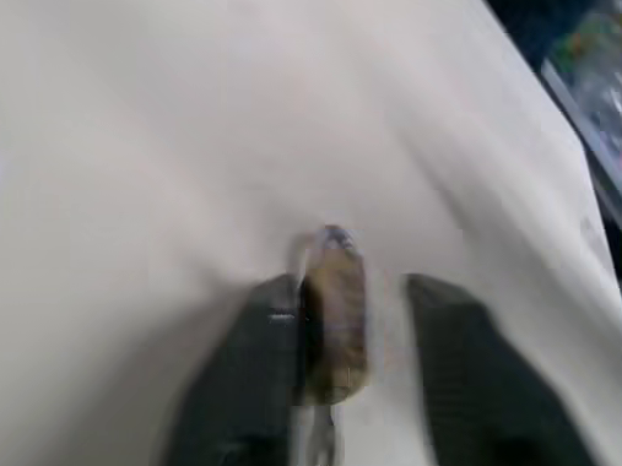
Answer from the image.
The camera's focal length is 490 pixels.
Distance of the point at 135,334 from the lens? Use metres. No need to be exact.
roughly 0.08 metres

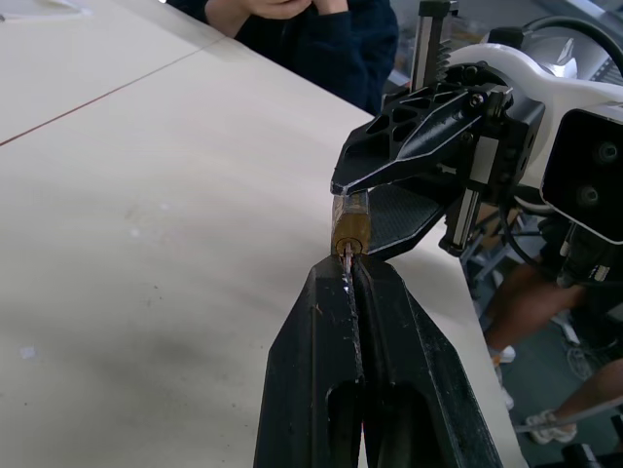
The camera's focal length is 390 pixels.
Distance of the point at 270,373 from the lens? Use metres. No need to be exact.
roughly 0.06 metres

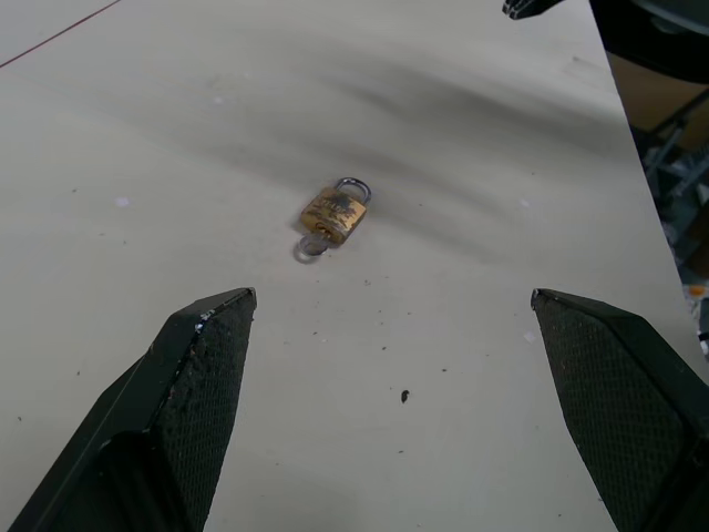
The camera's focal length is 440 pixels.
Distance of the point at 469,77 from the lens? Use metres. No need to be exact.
roughly 0.33 metres

